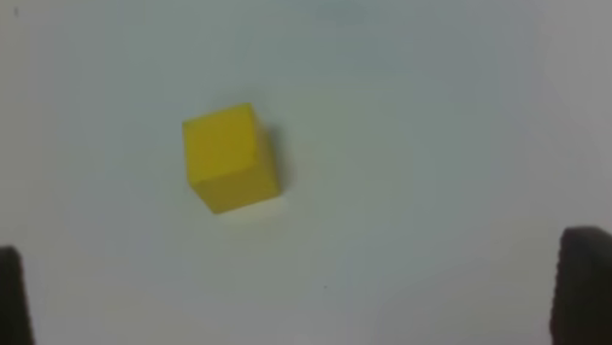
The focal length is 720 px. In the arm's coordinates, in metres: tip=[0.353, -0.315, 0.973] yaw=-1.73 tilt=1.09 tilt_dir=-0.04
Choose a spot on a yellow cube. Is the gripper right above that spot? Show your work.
Yellow cube: at (228, 157)
Going straight down, the gripper lands: below the picture
Error right in the picture: about -0.068 m
Error up in the picture: about 0.163 m
Picture right, in the arm's axes = (cos(yaw), sin(yaw)) = (cos(-1.73), sin(-1.73)) = (-0.159, -0.987)
Picture up, in the arm's axes = (-sin(yaw), cos(yaw)) = (0.987, -0.159)
Move = error right * picture right + error up * picture up = -0.068 * (-0.159, -0.987) + 0.163 * (0.987, -0.159) = (0.172, 0.041) m
Target = tip + move = (0.353, -0.315) + (0.172, 0.041) = (0.525, -0.274) m
Distance to move = sqrt(0.172^2 + 0.041^2) = 0.177 m
Lined up (within 0.02 m)? 0.177 >= 0.02, so no
